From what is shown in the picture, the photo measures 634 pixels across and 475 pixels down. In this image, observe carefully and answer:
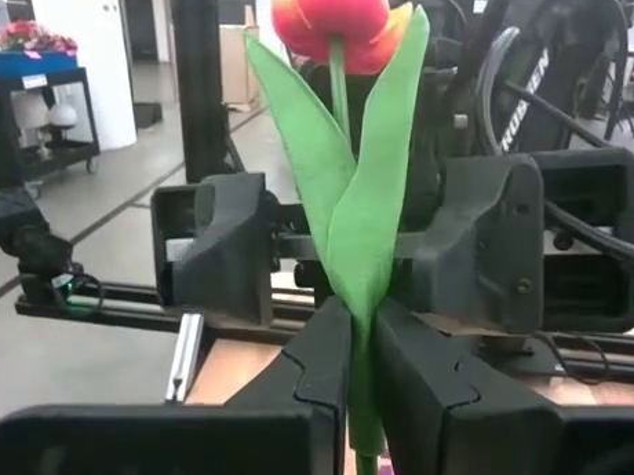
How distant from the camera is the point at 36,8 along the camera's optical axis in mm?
3228

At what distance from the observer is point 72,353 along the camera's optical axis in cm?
174.8

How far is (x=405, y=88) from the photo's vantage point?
11.7 cm

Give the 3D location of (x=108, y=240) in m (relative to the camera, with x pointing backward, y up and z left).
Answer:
(-2.670, -0.016, 1.252)

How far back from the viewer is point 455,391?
0.204ft

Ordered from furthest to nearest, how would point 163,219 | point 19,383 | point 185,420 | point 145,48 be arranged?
point 145,48 > point 19,383 > point 163,219 > point 185,420

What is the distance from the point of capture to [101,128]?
12.569ft

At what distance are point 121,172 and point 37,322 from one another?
207.7 cm

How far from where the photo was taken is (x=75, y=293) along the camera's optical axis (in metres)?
0.61

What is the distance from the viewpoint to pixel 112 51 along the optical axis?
3659 mm

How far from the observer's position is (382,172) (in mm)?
113

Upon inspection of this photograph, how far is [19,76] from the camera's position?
3.02m

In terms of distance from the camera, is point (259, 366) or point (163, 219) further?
point (259, 366)

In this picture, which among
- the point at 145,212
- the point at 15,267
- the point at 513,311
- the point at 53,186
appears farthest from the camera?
the point at 53,186

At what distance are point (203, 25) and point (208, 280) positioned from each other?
1.235 feet

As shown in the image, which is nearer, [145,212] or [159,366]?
[159,366]

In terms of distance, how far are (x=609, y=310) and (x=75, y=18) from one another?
13.552 feet

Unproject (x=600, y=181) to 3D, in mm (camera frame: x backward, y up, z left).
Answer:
(-158, 20, -100)

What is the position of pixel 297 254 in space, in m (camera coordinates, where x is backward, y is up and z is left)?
(-0.178, -0.007, 0.008)

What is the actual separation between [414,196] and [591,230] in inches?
2.45

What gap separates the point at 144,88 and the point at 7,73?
2360mm

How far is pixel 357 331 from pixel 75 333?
206.0 centimetres
